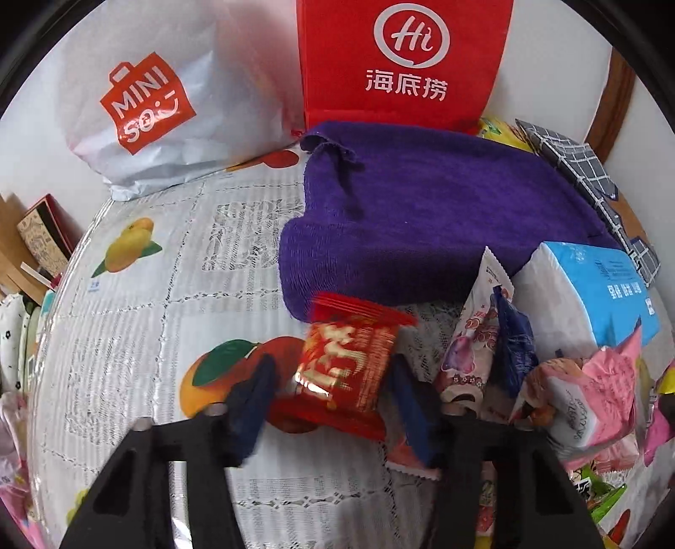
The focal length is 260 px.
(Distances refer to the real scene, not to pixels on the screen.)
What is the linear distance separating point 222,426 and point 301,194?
195 mm

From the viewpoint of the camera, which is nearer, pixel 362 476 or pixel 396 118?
pixel 362 476

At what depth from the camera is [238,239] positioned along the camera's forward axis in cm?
18.1

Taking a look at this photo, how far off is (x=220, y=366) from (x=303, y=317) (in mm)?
54

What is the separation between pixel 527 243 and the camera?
7.14 inches

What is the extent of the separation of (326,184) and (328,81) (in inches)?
6.38

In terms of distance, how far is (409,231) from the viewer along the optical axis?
7.07 inches

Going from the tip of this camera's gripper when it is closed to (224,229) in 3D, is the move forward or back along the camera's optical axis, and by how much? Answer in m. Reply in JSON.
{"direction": "forward", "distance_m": 0.057}

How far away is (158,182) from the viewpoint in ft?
0.730

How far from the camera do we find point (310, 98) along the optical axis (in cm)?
22.1

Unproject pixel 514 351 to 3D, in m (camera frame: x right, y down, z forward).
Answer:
(0.082, 0.026, 0.094)

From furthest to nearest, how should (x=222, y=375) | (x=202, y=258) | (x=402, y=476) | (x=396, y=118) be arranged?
(x=396, y=118)
(x=202, y=258)
(x=222, y=375)
(x=402, y=476)

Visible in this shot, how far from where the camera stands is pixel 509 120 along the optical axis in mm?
315

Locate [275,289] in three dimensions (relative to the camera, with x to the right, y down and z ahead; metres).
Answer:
(-0.035, -0.003, 0.156)

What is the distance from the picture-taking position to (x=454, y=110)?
0.227m

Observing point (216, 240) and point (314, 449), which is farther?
point (216, 240)

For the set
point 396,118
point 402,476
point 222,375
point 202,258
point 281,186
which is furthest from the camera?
point 396,118

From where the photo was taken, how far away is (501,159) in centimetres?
26.1

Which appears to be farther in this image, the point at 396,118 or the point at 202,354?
the point at 396,118

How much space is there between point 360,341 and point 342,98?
0.855ft

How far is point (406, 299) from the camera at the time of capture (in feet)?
0.466

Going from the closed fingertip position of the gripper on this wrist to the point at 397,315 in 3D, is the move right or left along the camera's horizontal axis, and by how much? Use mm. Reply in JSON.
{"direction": "right", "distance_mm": 30}

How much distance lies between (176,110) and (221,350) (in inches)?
8.65

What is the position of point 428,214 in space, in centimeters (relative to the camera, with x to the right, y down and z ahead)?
(7.9, -6.5, 19.5)

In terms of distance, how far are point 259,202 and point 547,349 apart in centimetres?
24.0

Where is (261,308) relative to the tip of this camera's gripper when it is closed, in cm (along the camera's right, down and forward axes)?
(-4.1, -2.6, 1.8)

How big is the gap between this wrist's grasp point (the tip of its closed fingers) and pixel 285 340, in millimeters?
28
